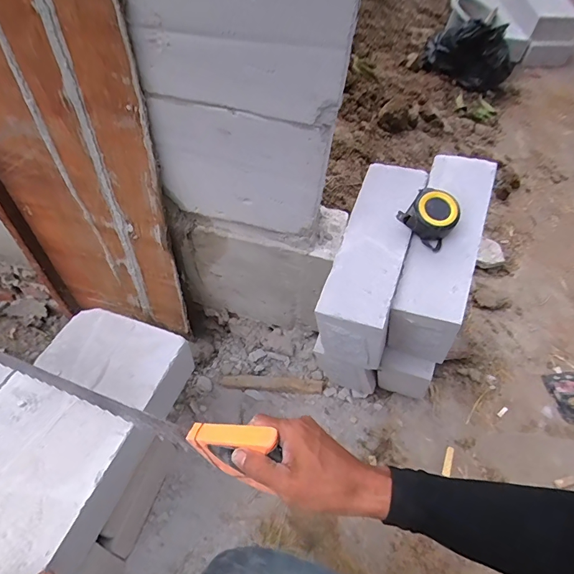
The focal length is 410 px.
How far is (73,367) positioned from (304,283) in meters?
0.39

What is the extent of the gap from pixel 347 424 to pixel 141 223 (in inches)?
22.17

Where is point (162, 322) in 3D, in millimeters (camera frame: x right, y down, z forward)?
(-265, 75, 871)

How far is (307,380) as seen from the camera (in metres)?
0.90

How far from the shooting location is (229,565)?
0.48m

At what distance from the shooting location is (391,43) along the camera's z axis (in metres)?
1.43

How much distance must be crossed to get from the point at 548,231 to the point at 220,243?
36.52 inches

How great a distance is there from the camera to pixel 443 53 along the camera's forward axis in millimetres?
1347

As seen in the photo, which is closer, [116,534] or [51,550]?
[51,550]

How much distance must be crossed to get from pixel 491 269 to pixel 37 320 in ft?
3.69

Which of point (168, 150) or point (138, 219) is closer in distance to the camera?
point (168, 150)

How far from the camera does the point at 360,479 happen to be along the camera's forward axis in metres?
0.37

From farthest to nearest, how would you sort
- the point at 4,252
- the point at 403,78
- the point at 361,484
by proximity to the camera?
the point at 403,78, the point at 4,252, the point at 361,484

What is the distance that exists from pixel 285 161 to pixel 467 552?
0.47 m

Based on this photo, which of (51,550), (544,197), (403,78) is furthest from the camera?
(403,78)

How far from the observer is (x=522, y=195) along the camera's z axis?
1204 mm

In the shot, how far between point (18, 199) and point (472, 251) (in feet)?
2.33

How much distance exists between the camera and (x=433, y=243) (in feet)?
1.95

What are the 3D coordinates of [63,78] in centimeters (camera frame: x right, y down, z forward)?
(-26.1, -24.4, 47.9)

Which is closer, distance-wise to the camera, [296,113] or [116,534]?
[296,113]

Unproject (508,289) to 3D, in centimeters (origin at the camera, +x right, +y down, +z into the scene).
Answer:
(55.1, 0.7, 101.7)

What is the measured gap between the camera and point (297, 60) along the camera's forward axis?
42.6 cm

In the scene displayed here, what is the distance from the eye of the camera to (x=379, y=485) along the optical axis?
373 mm
